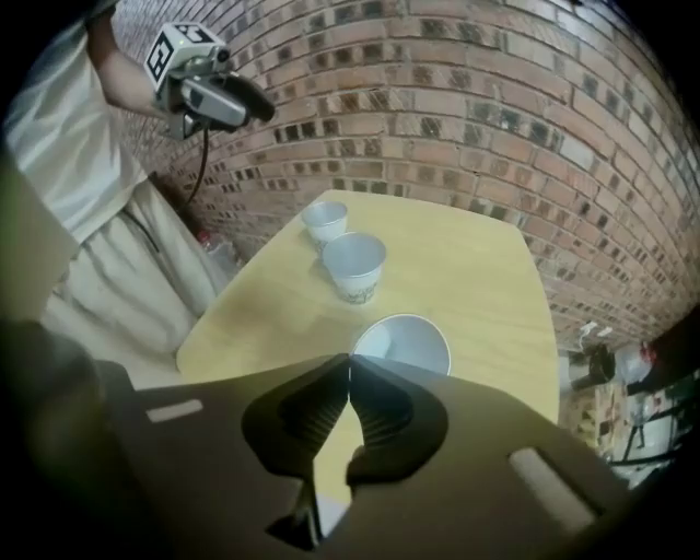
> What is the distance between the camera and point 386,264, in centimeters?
I'd estimate 29.1 cm.
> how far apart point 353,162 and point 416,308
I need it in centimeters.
Approximately 43.2 cm.
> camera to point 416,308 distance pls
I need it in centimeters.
That's 23.2 cm.
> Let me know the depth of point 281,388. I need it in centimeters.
About 6.0 cm.
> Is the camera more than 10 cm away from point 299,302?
Yes.
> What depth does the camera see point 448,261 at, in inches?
Around 11.1 in.
